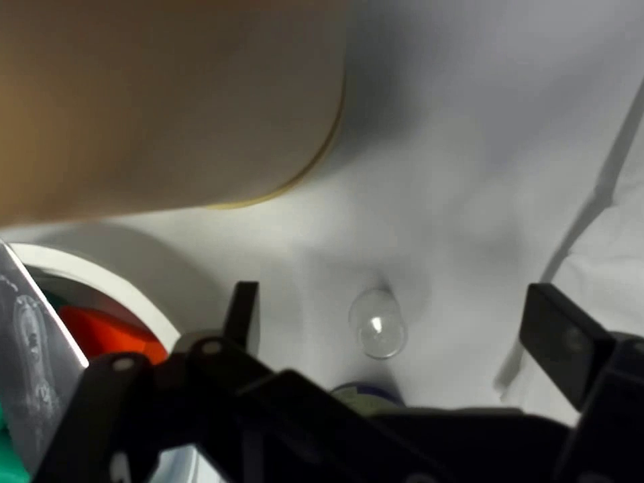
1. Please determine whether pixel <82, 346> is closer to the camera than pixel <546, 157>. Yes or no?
yes
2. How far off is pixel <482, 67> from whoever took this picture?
223 mm
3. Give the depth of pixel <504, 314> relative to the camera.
237 mm
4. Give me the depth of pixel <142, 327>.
206 mm
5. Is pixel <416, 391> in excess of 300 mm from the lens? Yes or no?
no
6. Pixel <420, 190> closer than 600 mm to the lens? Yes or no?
yes
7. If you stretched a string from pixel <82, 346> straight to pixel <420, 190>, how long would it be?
161 mm
